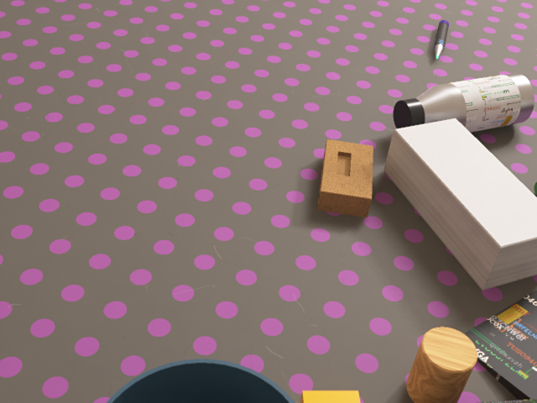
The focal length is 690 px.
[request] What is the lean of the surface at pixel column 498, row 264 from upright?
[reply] 0°
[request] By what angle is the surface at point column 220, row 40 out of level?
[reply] 0°
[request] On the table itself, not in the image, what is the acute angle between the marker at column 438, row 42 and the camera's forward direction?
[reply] 12°
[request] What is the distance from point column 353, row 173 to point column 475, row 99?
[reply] 14.1 cm
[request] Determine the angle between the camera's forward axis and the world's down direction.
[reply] 49°
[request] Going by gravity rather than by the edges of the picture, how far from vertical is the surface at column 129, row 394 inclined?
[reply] 1°
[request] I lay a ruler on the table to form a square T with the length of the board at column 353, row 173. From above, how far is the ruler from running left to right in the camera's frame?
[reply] 3°
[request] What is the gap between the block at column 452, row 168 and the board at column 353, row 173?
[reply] 1.2 cm
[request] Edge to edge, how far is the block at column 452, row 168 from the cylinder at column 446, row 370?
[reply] 8.1 cm
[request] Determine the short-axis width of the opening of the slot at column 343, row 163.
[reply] 1.1 cm
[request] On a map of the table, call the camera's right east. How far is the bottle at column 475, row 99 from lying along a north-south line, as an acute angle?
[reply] 64°
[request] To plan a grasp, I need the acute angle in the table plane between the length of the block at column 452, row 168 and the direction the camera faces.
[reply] 27°
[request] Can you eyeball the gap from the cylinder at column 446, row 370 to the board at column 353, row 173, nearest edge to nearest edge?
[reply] 13.8 cm
